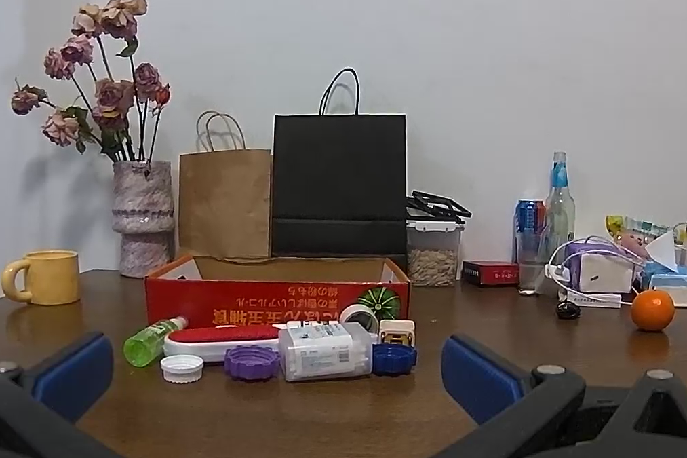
### Pick the nearer of the purple ridged lid at pixel (253, 363) and the shallow red cardboard box.
the purple ridged lid

### What is the direct line distance between the blue lid at pixel (394, 357) and the shallow red cardboard box at pixel (279, 302) (millimetres)?
174 millimeters

### What does the printed label measure across (millimetres)?
57 millimeters

### Find the distance between the printed label at pixel (326, 353) and the small green bottle at pixel (153, 340). I need it in millimetres.
182 millimeters

### What's the distance from my viewpoint to the loose white cap (millimetres)?
459 millimeters

